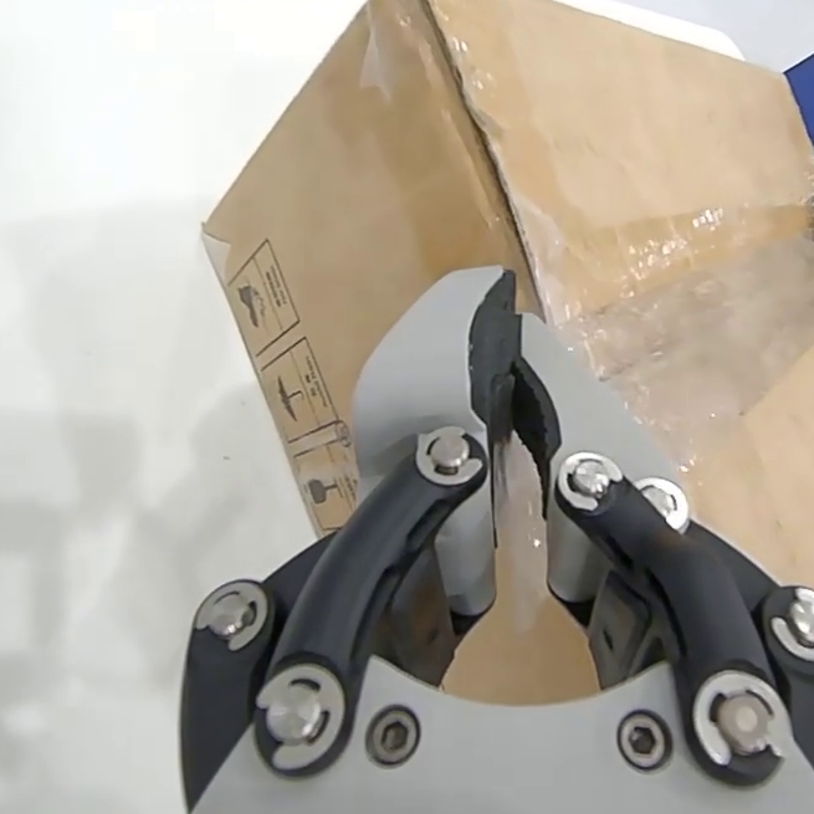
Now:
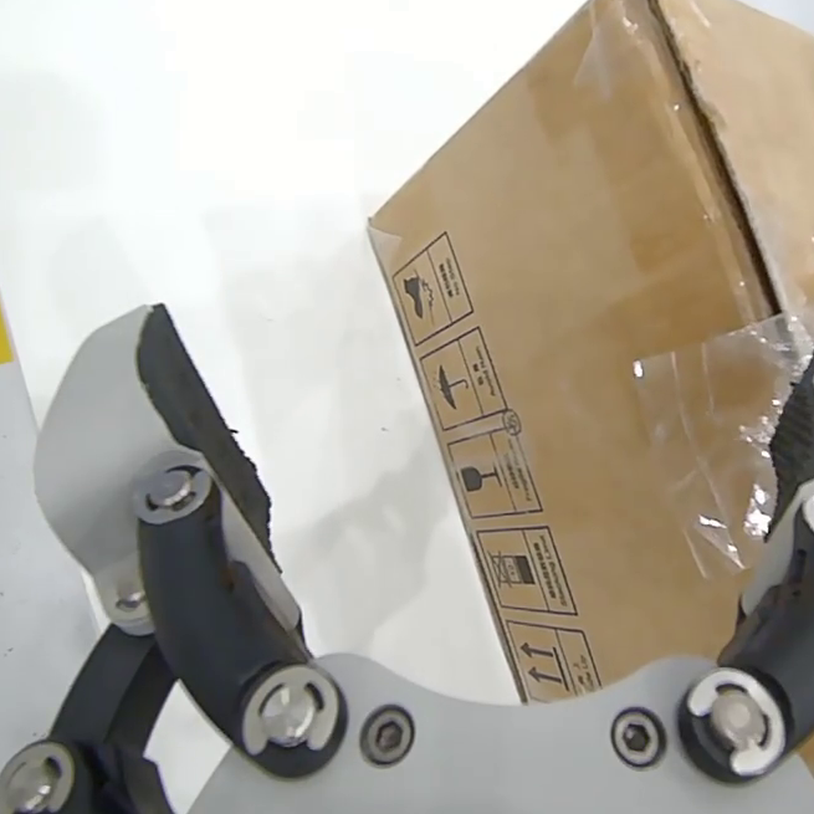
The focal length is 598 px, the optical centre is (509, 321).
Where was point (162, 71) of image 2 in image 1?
out of view
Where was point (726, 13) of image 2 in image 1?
[524, 9]
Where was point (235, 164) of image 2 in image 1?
[44, 174]
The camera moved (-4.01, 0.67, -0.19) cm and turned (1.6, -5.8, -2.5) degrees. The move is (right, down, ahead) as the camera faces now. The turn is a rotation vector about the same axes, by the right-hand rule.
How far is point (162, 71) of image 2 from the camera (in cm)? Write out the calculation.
Same point in image 1: out of view, so can't triangulate
Estimated depth ~ 23.5 cm
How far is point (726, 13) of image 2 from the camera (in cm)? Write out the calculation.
Same point in image 1: (524, 9)
Lens distortion: small
With the camera's turn undone = (524, 9) rotated by (-1.6, 5.8, 2.5) degrees = (598, 30)
Disparity in x = 598 - 726 = -128 px
Pixels from centre = 598 - 509 = 89 px
Depth = (focal length * move right - pixels from centre * move ahead) / disparity = (598 * (-4.01) - 89 * (-0.19)) / (-128) = (-2397.98 - (-16.91)) / (-128) = -2381.07 / (-128) = 18.6 cm
